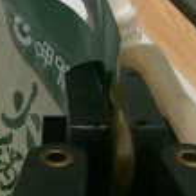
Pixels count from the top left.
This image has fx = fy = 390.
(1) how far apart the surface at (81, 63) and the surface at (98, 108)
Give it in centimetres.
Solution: 2.9 cm
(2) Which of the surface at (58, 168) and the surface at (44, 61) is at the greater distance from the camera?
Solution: the surface at (44, 61)
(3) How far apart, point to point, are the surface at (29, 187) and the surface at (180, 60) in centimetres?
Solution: 36.3 cm
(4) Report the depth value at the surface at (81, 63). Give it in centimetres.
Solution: 11.2 cm
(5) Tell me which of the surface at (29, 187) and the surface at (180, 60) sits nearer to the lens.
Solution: the surface at (29, 187)
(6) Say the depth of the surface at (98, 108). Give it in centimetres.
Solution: 8.6 cm
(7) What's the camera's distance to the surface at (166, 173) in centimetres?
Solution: 7.0 cm
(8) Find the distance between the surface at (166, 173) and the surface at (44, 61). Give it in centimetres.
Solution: 7.3 cm
